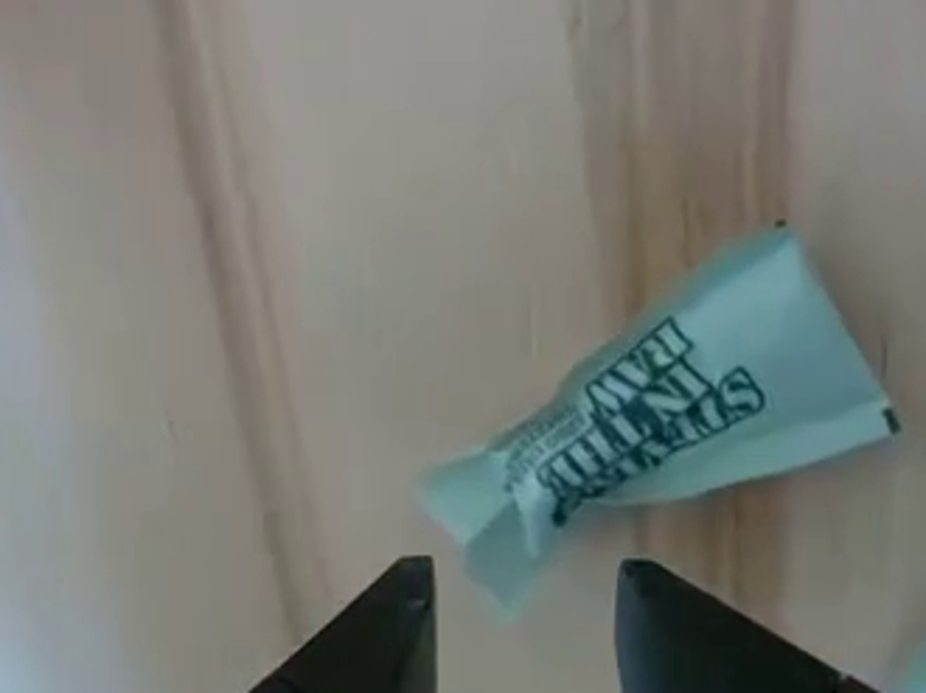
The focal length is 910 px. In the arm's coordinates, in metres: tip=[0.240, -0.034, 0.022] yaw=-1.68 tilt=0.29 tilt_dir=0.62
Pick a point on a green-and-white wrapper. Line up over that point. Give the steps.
Green-and-white wrapper: at (733, 391)
Spot straight below the gripper: (547, 556)
Gap right in the picture: about 0.024 m
Gap up in the picture: about 0.025 m
Picture right, in the arm's axes = (cos(yaw), sin(yaw)) = (cos(-1.68), sin(-1.68)) = (-0.109, -0.994)
Picture up, in the arm's axes = (-sin(yaw), cos(yaw)) = (0.994, -0.109)
Move = gap right * picture right + gap up * picture up = 0.024 * (-0.109, -0.994) + 0.025 * (0.994, -0.109) = (0.022, -0.027) m
Target = tip + move = (0.240, -0.034) + (0.022, -0.027) = (0.262, -0.061) m
Distance to move = sqrt(0.022^2 + (-0.027)^2) = 0.035 m
Lined up to begin with (within 0.02 m)? 0.035 >= 0.02, so no
